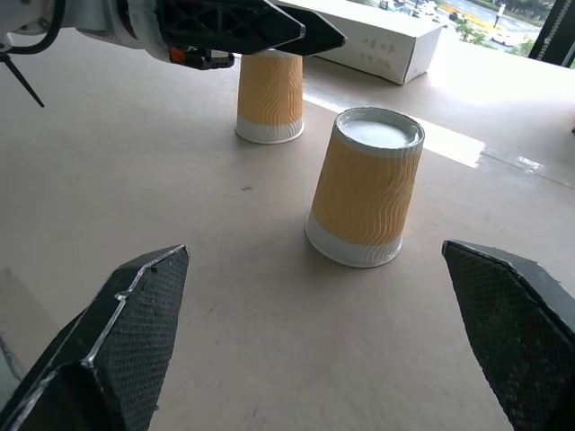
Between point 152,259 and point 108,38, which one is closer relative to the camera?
point 152,259

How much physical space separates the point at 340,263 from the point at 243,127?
18.3 centimetres

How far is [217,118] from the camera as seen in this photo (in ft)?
1.252

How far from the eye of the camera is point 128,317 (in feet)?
0.218

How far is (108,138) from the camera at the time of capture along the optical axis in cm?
34.4

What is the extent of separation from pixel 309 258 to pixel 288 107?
16.6 cm

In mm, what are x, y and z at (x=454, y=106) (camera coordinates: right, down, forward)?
(204, -129, 417)

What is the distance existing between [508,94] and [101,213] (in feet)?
1.608

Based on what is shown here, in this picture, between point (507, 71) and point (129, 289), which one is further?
point (507, 71)

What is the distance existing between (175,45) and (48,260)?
0.528 ft

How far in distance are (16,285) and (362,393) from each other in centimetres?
21.0

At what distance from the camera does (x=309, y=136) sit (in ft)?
1.171

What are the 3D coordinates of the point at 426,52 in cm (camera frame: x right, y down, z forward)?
(20.0, -22.6, 48.7)

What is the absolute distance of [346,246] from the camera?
230 millimetres

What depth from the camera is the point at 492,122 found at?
0.391 metres

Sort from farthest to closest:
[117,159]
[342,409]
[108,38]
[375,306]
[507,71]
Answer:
[507,71] → [117,159] → [108,38] → [375,306] → [342,409]

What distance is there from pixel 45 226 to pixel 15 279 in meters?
0.048

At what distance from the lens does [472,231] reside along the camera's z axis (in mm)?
256

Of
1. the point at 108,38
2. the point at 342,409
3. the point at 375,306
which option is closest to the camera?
the point at 342,409

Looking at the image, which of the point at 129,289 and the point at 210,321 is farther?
the point at 210,321

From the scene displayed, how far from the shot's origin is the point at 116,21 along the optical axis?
0.780 ft

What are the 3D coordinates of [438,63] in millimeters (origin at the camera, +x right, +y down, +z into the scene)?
(234, -227, 523)

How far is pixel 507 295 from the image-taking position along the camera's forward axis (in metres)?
0.073
